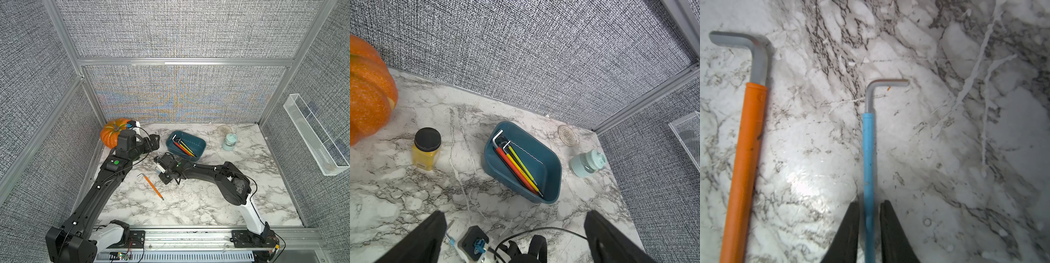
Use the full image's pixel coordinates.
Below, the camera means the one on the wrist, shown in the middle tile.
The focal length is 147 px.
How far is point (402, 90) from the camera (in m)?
0.39
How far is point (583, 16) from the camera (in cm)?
40.3
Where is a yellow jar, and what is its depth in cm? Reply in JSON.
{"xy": [426, 150], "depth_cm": 26.3}
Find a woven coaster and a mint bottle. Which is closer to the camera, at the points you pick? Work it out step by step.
Woven coaster: pixel (567, 134), depth ~ 68.2 cm
Mint bottle: pixel (585, 164), depth ~ 53.1 cm
Compare the depths: 53.1 < 68.2
Answer: mint bottle
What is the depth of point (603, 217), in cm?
8.5
